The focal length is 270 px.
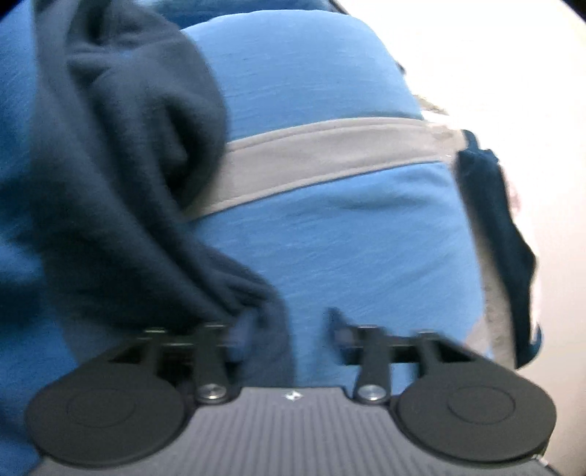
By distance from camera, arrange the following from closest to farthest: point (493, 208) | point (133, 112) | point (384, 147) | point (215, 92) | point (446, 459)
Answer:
point (446, 459), point (133, 112), point (215, 92), point (384, 147), point (493, 208)

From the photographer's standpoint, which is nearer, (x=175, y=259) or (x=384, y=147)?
(x=175, y=259)

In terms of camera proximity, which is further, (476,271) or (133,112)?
(476,271)

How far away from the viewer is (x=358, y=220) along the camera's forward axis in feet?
0.568

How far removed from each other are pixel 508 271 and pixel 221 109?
16.04 inches

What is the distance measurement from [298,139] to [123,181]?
0.110 metres

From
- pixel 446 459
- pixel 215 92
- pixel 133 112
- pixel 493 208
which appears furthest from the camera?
pixel 493 208

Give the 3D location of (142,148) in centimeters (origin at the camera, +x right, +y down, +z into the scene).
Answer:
(-7.2, -4.8, 10.8)

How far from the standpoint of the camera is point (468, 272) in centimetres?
20.2

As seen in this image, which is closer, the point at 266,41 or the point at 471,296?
the point at 266,41

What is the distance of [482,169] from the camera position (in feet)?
0.927

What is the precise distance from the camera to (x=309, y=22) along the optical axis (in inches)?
7.18

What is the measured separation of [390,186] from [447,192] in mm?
65

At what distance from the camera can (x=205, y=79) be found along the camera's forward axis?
0.147 m

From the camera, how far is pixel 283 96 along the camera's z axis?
0.167 m

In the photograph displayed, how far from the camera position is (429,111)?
0.315 metres

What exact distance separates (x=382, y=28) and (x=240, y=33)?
21.61 inches

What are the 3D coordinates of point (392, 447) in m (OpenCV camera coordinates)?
(0.018, 0.037, 0.039)

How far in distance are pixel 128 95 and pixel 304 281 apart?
145 millimetres

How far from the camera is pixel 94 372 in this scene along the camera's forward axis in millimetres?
52

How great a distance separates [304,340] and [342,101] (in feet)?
0.554

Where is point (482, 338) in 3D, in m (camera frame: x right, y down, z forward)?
(0.181, 0.085, 0.207)

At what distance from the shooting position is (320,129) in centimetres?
17.1
